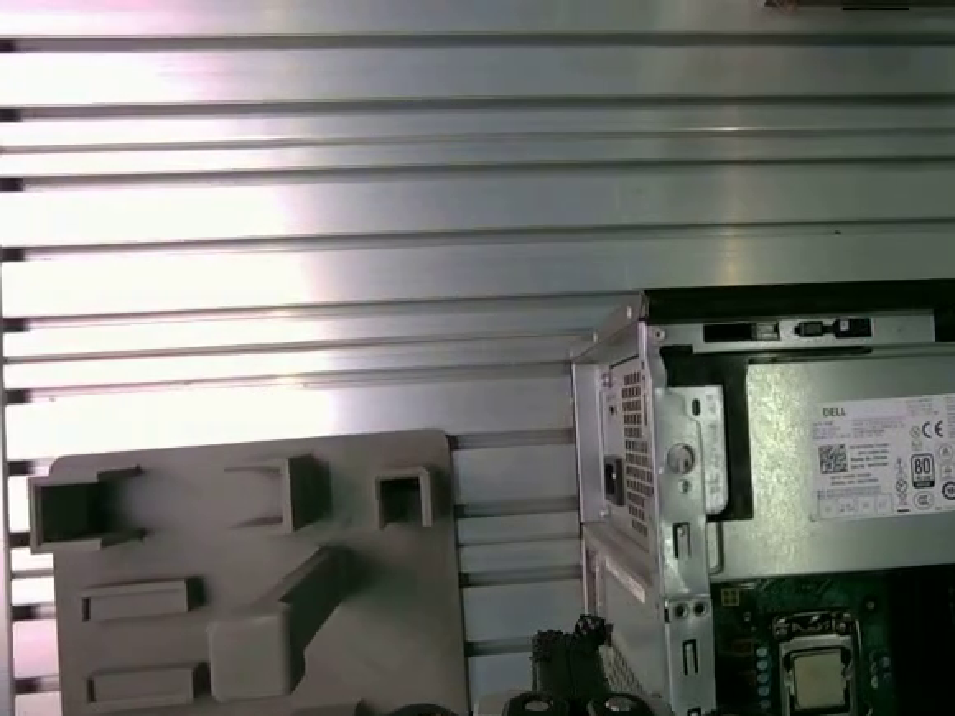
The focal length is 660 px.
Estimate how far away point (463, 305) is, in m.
0.381
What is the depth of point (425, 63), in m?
0.385
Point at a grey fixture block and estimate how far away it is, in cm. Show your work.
Position in the image: (137, 599)
Endpoints: (83, 605), (190, 595)
Size in pixels = √((190 - 83)² + (605 - 595)²) = 107 px
Actual size ≈ 5.7 cm
Depth = focal length × actual size / size in pixels = 660 × 5.7 / 107 = 35.2 cm
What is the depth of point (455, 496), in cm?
37.7
